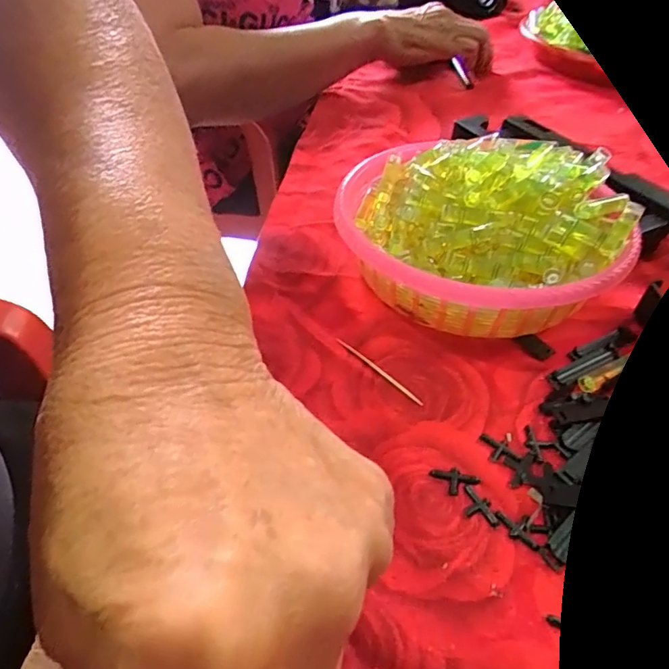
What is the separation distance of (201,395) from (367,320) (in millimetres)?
195

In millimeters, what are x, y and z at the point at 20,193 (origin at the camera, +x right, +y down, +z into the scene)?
(-948, -425, 1599)

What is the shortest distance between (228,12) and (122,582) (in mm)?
625

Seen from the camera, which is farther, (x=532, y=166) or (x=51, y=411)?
(x=532, y=166)

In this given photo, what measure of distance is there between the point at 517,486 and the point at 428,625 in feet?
0.24

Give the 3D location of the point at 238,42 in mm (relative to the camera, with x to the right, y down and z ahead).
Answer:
(-91, -277, 502)

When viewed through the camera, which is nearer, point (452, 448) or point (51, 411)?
point (51, 411)

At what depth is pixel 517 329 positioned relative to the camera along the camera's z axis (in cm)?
28.6

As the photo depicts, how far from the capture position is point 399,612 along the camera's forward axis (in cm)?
20.0

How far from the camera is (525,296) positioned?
0.25 m

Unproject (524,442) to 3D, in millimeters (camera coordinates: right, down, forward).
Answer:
(91, 52, 254)

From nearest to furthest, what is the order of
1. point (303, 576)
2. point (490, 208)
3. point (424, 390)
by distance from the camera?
1. point (303, 576)
2. point (424, 390)
3. point (490, 208)

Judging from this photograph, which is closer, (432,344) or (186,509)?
(186,509)

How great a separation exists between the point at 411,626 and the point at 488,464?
0.08m

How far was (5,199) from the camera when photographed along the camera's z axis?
63.62 inches

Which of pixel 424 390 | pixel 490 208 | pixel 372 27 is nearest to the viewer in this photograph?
pixel 424 390

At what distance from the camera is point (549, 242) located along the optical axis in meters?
0.29

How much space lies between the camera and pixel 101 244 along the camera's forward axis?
0.14 meters

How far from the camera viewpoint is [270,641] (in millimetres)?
93

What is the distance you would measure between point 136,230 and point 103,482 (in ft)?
0.22

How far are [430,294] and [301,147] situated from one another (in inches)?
9.96

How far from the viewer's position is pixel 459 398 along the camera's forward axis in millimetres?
272

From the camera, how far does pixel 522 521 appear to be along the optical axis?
226 mm
